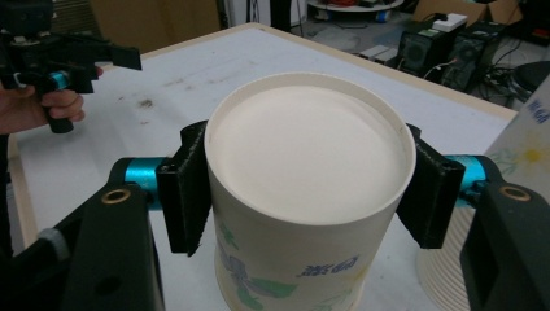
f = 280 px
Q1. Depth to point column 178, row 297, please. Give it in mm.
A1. 216

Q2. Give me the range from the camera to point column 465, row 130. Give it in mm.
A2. 356

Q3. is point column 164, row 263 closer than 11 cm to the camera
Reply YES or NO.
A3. NO

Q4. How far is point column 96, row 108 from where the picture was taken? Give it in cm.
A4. 43.3

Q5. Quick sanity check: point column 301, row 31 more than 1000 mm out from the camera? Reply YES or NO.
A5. YES

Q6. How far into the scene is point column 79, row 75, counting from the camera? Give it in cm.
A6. 25.3

